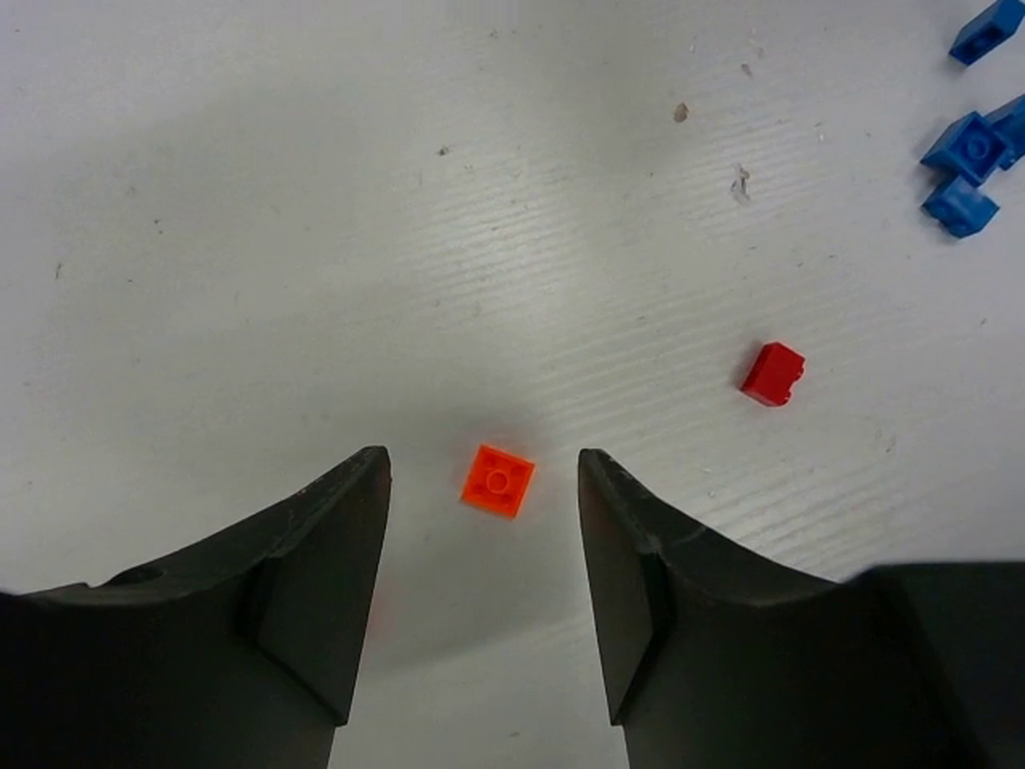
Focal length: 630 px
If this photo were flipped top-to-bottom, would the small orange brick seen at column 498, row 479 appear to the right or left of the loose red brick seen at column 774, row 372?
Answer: Left
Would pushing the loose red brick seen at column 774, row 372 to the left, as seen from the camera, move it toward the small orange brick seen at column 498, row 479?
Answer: Yes
